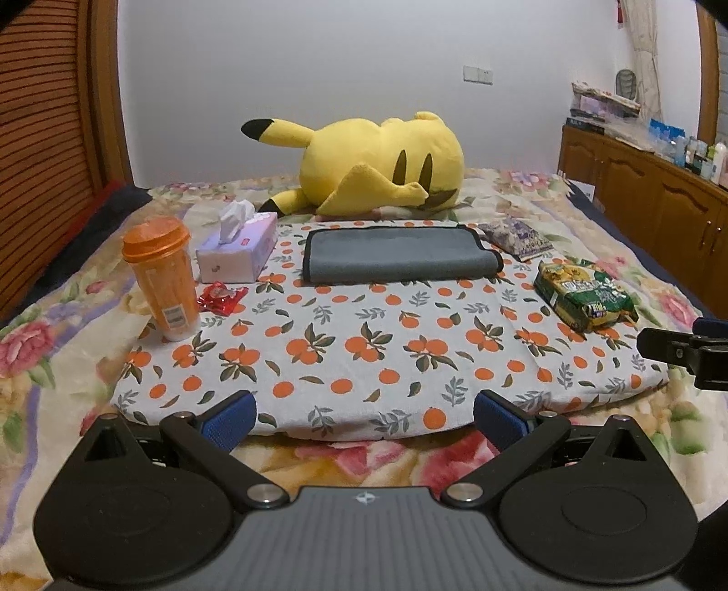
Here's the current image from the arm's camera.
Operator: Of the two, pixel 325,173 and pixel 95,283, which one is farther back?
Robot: pixel 325,173
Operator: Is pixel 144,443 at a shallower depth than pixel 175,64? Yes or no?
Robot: yes
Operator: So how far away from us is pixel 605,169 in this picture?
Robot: 132 cm
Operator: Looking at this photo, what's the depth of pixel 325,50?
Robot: 132 cm
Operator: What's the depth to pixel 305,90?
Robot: 144 cm
